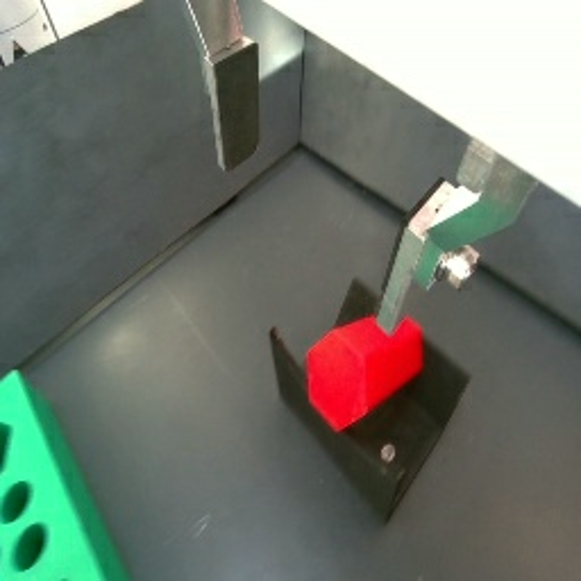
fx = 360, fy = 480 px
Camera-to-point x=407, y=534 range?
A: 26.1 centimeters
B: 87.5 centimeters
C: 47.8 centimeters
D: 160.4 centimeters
A

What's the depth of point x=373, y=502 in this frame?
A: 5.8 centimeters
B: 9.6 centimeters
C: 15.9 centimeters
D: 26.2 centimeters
D

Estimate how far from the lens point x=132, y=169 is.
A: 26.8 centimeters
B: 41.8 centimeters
B

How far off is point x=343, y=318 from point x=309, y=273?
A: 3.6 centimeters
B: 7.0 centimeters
B

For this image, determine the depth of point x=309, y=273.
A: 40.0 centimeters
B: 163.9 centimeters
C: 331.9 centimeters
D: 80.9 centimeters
A

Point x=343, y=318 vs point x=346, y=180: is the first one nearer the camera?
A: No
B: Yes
B

